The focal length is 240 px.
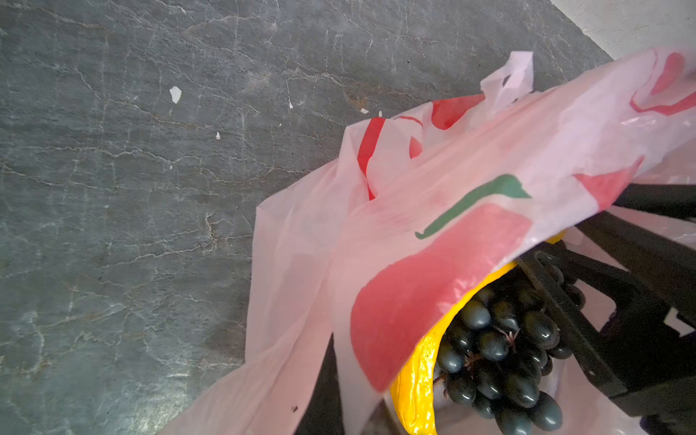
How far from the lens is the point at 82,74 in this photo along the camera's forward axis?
139mm

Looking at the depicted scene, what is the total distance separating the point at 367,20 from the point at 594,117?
0.200 metres

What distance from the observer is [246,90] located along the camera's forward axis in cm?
16.8

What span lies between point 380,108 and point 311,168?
78 mm

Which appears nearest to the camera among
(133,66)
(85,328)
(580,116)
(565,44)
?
(580,116)

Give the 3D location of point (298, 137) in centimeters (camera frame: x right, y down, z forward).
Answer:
(-3.5, -4.7, 17.5)

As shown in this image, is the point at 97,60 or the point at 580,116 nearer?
the point at 580,116

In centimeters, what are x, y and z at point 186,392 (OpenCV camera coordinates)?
(-8.9, 9.5, 13.3)

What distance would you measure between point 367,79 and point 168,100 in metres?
0.142

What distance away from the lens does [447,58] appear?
0.769 feet

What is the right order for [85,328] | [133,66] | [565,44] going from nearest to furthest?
[85,328] < [133,66] < [565,44]

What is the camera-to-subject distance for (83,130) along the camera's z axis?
136 mm

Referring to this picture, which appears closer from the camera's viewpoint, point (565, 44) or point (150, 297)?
point (150, 297)

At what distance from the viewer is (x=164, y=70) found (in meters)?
0.153

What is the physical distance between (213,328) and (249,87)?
0.147m

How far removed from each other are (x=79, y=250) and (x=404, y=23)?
281 mm

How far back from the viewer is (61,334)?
0.121 metres

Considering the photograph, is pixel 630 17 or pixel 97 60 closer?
pixel 97 60

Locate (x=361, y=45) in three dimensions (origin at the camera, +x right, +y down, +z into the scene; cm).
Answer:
(1.2, -12.8, 20.4)

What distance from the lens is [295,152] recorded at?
17.3cm

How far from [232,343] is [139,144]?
0.123 m

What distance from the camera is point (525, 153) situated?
0.063m

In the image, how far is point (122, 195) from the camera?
0.450ft
